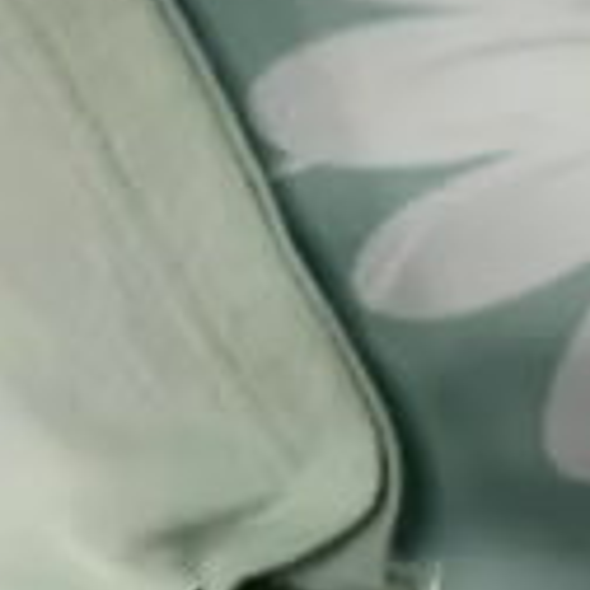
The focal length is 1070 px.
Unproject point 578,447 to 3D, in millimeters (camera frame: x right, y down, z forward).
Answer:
(34, 18, 130)

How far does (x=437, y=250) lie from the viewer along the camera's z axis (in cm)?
12.0

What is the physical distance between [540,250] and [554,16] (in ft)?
0.084

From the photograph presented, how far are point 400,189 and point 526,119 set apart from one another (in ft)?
0.054

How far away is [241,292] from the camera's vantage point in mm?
132

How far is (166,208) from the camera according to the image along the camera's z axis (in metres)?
0.128

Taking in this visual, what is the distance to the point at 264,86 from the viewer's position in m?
0.116

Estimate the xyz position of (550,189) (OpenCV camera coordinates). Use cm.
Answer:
(2.5, -1.0, 11.0)

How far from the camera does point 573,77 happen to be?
0.333ft

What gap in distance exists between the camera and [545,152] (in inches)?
4.23

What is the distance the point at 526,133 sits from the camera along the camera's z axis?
0.107 metres

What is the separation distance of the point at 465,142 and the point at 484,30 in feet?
0.039

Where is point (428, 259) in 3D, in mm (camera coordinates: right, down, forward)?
(15, -4, 121)

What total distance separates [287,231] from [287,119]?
1.4 cm

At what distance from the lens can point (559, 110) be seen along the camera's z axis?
0.104m

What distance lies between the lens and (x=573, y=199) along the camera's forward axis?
0.359 ft
